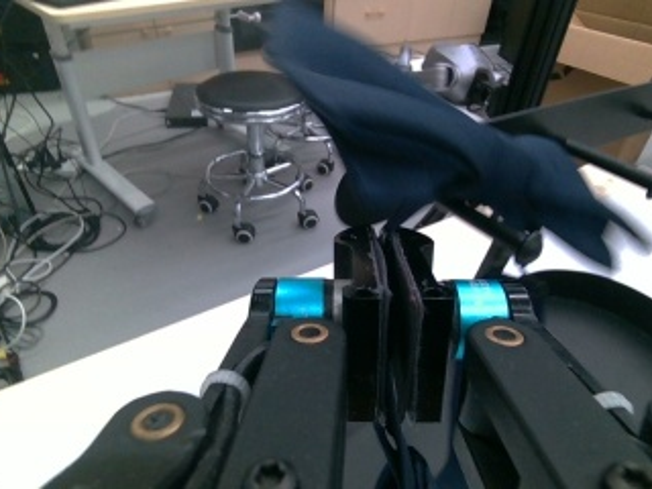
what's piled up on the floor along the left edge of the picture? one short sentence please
it's a tangle of cables.
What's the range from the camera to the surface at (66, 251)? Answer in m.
1.32
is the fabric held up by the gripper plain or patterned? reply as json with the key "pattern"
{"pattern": "plain"}
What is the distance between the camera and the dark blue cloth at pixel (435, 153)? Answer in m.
0.10
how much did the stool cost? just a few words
can't tell from the photo
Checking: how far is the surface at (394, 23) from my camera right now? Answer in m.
2.84
